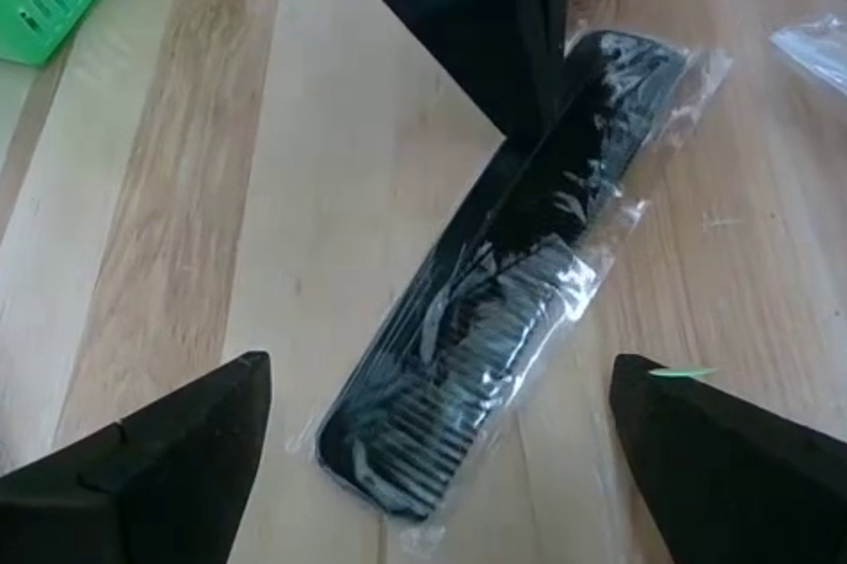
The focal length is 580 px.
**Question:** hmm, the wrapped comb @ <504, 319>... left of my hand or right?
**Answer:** right

